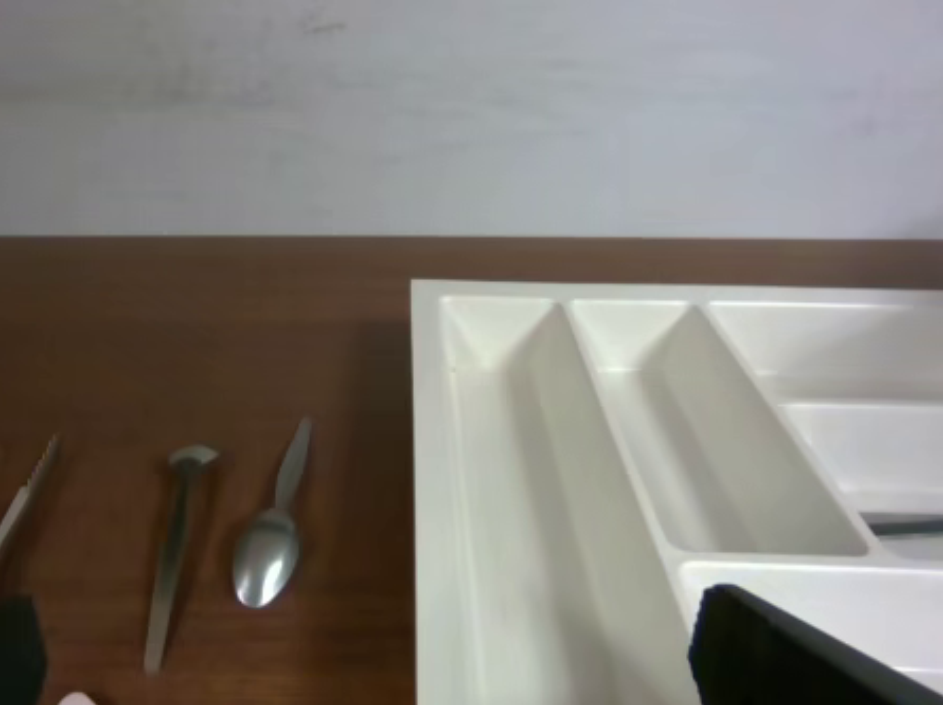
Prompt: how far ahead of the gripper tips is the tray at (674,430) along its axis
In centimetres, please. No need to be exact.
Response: ~27 centimetres

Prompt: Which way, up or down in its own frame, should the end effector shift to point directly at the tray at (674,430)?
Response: down

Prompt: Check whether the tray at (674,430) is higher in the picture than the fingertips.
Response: yes

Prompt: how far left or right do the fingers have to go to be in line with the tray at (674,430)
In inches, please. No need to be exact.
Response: 7 inches right

